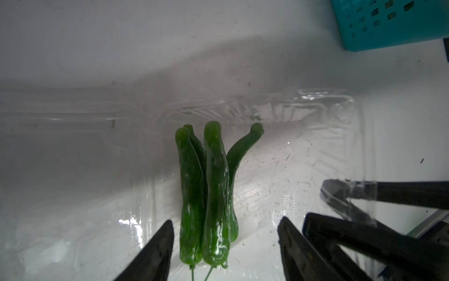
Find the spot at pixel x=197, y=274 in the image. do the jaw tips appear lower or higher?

higher

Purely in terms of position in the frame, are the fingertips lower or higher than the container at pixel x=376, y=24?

lower

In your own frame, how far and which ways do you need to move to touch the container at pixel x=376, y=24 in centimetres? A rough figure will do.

right: 17 cm, up: 11 cm, forward: 14 cm

